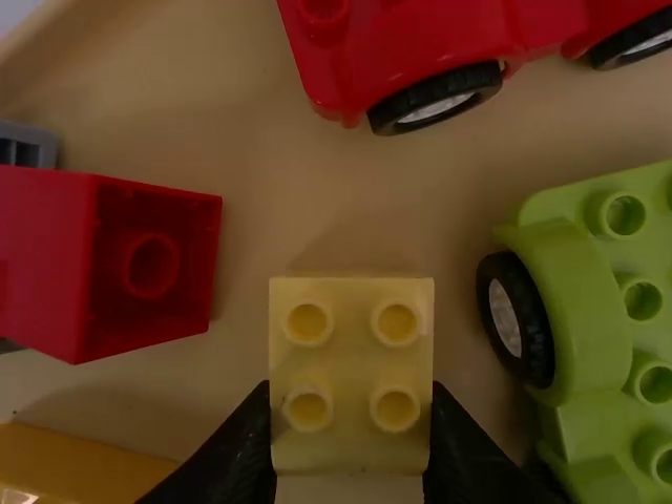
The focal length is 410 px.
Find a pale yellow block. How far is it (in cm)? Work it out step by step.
Pixel: (351, 341)
Endpoints: (351, 278), (351, 473)
Apparent size = 473 - 278 = 195 px
True size: about 3.9 cm
Distance = focal length * true size / apparent size = 410 * 3.9 / 195 = 8.2 cm
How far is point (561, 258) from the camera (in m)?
0.075
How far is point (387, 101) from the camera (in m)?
0.077
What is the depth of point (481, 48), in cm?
6.9
